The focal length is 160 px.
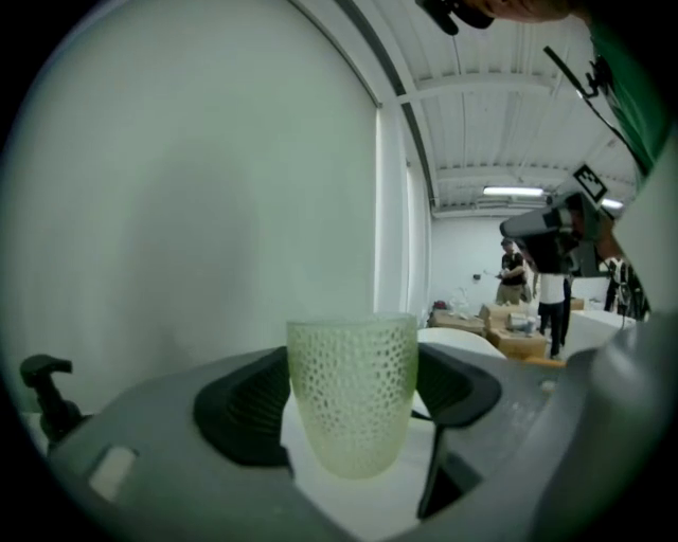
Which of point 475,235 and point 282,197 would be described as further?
point 475,235

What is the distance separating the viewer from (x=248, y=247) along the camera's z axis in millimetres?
353

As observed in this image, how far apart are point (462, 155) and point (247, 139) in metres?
3.473

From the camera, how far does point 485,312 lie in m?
1.681

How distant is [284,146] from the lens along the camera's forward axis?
16.46 inches

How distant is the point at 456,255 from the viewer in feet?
13.546

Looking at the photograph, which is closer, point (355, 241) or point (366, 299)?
point (355, 241)

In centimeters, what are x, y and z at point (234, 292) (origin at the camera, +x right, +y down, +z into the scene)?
(-24.6, 5.4, 32.3)

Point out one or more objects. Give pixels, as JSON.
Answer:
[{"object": "dotted lattice wall", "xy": [353, 394]}]

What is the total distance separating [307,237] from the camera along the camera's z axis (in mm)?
525

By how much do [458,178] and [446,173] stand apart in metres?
0.261

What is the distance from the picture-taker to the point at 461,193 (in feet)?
10.938

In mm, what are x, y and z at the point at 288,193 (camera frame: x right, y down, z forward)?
(-165, -234, 451)

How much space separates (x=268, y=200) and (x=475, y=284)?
5319 millimetres

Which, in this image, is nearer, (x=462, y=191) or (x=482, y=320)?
(x=482, y=320)

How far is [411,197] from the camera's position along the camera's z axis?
2238 millimetres

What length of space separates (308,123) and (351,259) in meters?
0.631

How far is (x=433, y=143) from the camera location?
2.038m
